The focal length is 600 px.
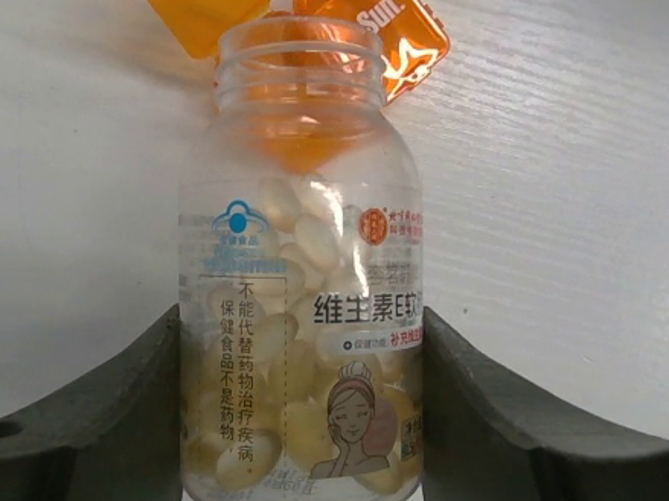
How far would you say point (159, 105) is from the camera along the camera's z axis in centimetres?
17.9

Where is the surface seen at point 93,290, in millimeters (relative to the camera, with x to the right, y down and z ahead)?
(-75, 12, 183)

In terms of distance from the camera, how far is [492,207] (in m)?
0.193

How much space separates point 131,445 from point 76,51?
5.15 inches

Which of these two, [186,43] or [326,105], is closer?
[326,105]

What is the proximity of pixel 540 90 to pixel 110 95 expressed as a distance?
134 mm

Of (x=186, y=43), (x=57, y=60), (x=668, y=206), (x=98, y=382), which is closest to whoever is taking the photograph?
(x=98, y=382)

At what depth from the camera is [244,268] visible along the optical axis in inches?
4.21

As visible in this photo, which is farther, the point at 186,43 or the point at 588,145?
the point at 588,145

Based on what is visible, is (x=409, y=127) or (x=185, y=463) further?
(x=409, y=127)

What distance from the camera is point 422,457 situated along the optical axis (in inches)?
4.75

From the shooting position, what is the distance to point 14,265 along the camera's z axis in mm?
180

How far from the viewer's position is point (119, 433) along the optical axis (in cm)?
8.7

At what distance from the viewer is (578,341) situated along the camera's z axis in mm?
200

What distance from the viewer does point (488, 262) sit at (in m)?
0.194

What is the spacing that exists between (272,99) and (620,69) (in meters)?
0.133

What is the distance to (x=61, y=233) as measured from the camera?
0.180 metres

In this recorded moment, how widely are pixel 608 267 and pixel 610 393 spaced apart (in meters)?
0.043

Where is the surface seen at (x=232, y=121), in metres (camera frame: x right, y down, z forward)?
(-0.020, -0.025, 0.116)

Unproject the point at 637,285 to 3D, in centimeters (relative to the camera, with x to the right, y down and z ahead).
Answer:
(10.1, 1.2, 20.0)

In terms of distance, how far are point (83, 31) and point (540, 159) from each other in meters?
0.147

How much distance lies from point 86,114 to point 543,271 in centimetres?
15.3

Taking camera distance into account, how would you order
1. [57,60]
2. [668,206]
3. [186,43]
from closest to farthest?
[186,43]
[57,60]
[668,206]
